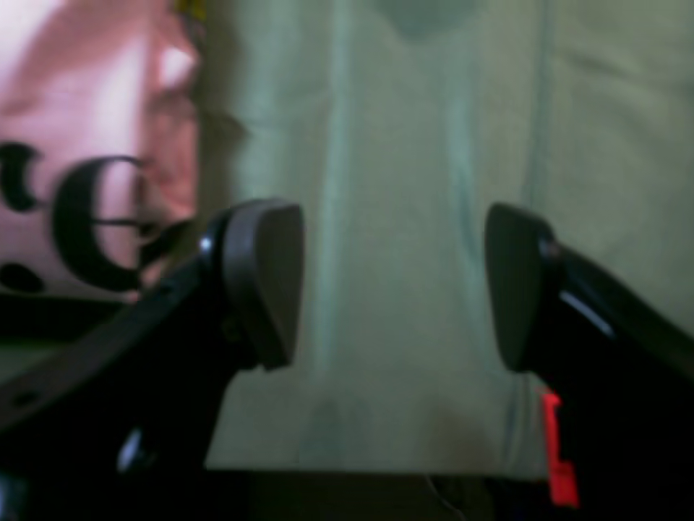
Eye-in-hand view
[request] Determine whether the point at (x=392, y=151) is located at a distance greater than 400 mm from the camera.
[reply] no
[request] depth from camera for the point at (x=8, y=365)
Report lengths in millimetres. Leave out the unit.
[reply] 195
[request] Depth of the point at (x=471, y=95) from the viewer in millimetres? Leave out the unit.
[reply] 229
